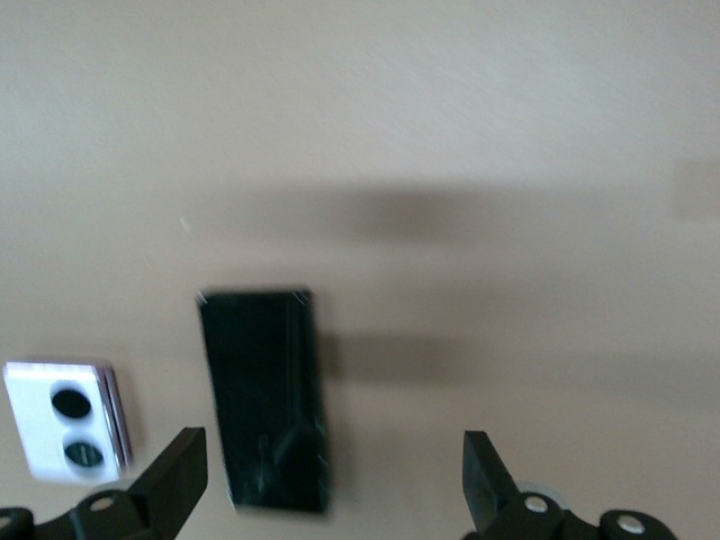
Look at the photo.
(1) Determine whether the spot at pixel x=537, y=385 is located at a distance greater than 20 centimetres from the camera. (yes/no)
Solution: Yes.
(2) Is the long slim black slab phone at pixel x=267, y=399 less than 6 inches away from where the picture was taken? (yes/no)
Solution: No.
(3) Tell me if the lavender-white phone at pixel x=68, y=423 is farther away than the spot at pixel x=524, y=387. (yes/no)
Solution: Yes.
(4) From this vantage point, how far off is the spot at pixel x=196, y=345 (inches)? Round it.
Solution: 11 inches.
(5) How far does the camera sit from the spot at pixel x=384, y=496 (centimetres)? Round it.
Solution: 29 centimetres.
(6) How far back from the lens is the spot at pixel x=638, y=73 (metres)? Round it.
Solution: 0.20 metres.
